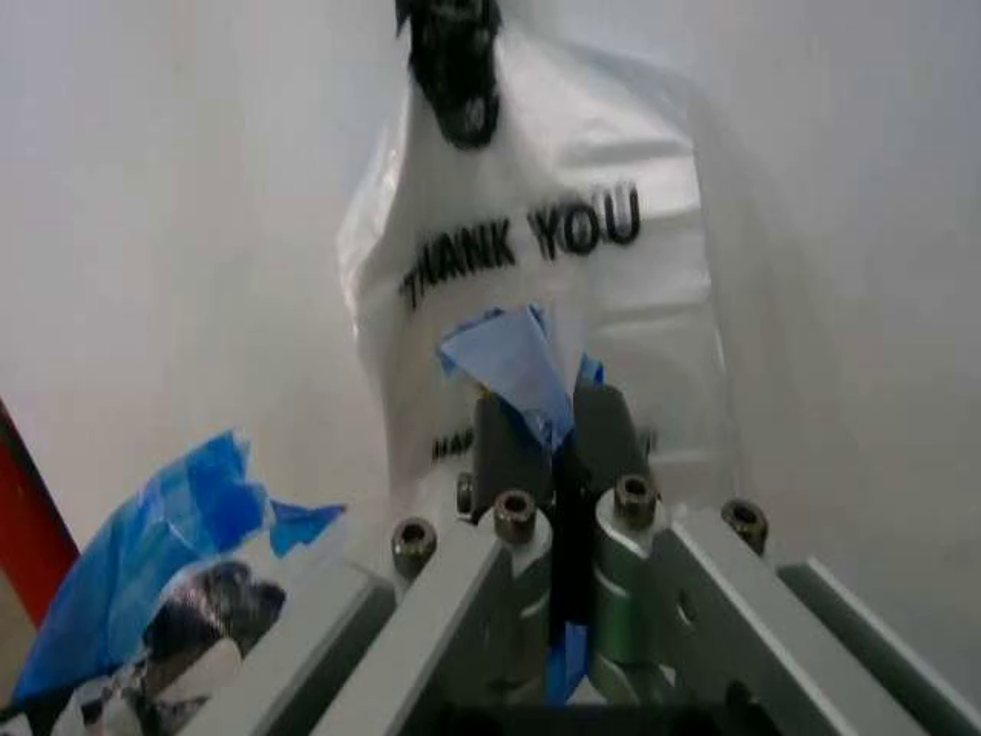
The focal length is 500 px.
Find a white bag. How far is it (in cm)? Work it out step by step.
Pixel: (574, 213)
Opposite edges: (345, 298), (703, 248)
Size in pixels = √((703 - 345)² + (298 - 248)²) = 361 px
Real size ≈ 26.8 cm
Depth = focal length × real size / size in pixels = 500 × 26.8 / 361 = 37.1 cm
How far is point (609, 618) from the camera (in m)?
0.091
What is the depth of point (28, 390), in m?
0.698
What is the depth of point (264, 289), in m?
0.529
